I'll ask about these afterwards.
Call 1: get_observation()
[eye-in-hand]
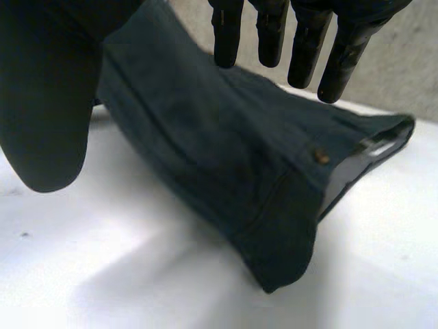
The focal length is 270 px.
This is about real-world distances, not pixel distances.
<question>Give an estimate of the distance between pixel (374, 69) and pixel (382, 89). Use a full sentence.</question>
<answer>Measured point to point, pixel (374, 69) and pixel (382, 89) are 1.9 inches apart.</answer>
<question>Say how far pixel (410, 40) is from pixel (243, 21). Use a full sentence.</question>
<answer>The Euclidean distance from pixel (410, 40) to pixel (243, 21) measures 15.8 inches.</answer>
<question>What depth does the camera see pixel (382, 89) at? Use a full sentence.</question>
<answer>Along the camera's viewing axis, pixel (382, 89) is 23.5 inches out.</answer>
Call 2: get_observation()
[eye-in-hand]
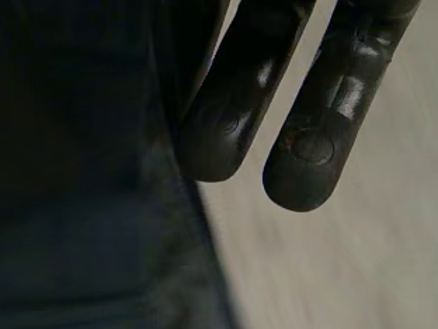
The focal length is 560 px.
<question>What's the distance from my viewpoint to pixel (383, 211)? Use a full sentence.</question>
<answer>Pixel (383, 211) appears at a camera distance of 23.1 inches.</answer>
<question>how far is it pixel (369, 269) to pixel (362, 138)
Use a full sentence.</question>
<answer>The distance of pixel (369, 269) from pixel (362, 138) is about 5.2 inches.</answer>
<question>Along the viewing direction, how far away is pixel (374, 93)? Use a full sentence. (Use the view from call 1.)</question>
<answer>Pixel (374, 93) is at a depth of 24.0 inches.</answer>
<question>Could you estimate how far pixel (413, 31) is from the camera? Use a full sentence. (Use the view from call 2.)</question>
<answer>Relative to the camera, pixel (413, 31) sits at a depth of 23.1 inches.</answer>
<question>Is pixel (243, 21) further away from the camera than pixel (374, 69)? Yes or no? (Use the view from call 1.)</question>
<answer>Yes.</answer>
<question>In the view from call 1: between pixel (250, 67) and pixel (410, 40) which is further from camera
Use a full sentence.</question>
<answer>Depth comparison of pixel (250, 67) and pixel (410, 40): the farther is pixel (250, 67).</answer>
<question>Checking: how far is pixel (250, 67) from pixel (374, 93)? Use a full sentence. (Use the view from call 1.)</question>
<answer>The real-world distance between pixel (250, 67) and pixel (374, 93) is approximately 12.9 inches.</answer>
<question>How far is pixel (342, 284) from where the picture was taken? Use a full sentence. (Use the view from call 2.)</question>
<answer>The estimated depth of pixel (342, 284) from the camera is 23.5 inches.</answer>
